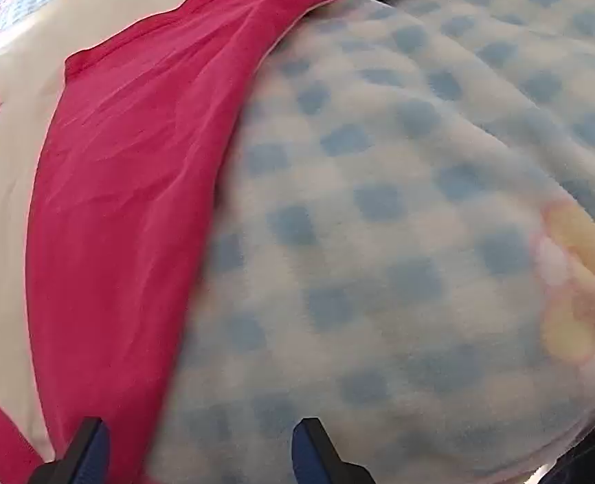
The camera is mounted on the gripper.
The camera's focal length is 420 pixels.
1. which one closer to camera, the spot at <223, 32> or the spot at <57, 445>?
the spot at <57, 445>
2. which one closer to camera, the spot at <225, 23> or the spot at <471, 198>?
the spot at <471, 198>
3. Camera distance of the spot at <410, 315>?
124 millimeters
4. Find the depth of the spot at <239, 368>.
132 millimeters
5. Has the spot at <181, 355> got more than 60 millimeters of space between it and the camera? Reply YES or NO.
YES
